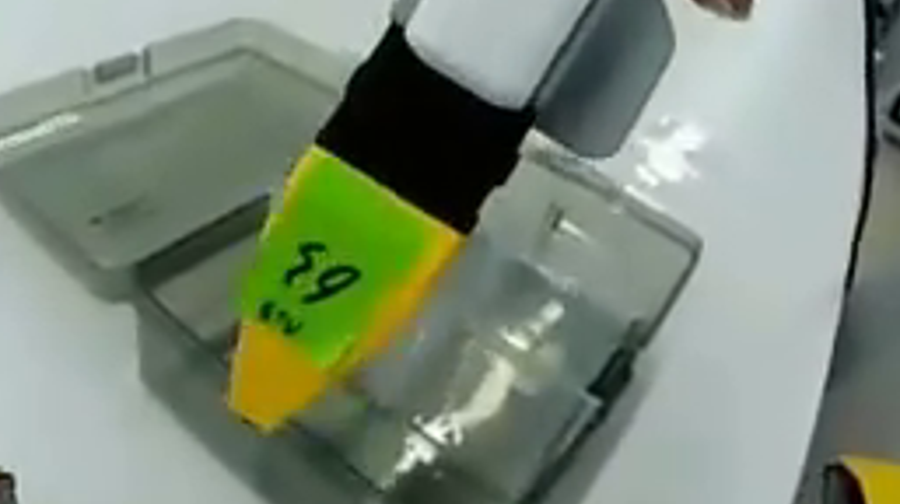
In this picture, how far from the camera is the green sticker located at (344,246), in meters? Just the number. 0.132
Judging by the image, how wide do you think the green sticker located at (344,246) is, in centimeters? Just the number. 2.5
